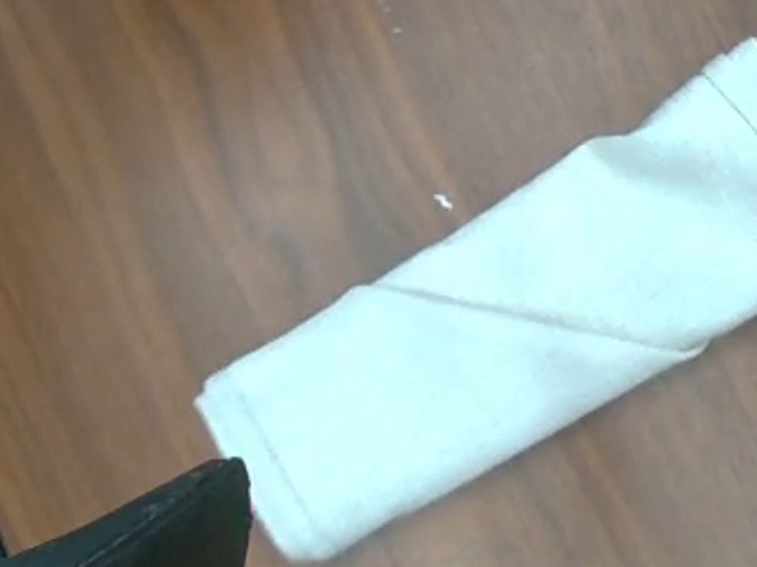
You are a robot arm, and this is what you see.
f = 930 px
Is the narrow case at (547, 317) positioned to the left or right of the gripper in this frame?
Right
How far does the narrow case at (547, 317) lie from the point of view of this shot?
34.7 cm
